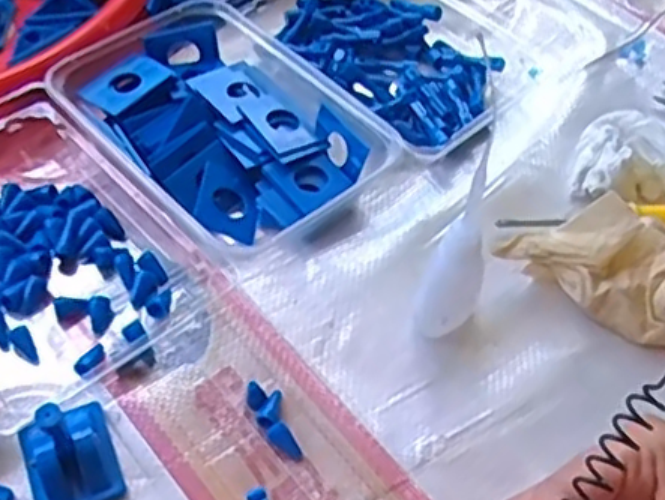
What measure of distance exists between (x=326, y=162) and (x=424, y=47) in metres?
0.120

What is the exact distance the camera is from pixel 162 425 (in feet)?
1.222

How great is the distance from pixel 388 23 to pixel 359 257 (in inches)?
6.76

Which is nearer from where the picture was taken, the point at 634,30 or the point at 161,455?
the point at 161,455

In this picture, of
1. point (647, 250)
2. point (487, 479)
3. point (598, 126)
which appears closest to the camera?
point (487, 479)

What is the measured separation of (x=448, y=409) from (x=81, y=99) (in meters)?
0.245

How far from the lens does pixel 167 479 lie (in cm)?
35.8

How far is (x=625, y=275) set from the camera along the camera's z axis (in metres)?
0.396

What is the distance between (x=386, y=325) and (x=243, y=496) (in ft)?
0.342

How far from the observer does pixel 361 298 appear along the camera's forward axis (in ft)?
1.367

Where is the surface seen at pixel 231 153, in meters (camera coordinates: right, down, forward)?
(-0.052, -0.050, 0.450)

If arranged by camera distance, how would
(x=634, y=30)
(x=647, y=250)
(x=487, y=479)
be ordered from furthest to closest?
(x=634, y=30)
(x=647, y=250)
(x=487, y=479)

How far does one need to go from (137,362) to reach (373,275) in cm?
11.8

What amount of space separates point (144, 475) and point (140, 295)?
0.090 metres

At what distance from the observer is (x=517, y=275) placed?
427 mm

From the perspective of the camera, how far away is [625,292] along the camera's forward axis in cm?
39.2

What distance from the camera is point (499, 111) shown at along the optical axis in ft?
1.644

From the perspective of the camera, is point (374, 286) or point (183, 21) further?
point (183, 21)

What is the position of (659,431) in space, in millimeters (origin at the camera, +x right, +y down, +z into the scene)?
(113, 63, 296)

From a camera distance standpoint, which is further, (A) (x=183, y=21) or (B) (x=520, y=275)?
(A) (x=183, y=21)

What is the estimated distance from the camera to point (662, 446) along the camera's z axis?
0.290 meters

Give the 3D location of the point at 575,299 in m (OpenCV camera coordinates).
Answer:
(0.115, 0.023, 0.406)

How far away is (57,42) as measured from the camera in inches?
18.86
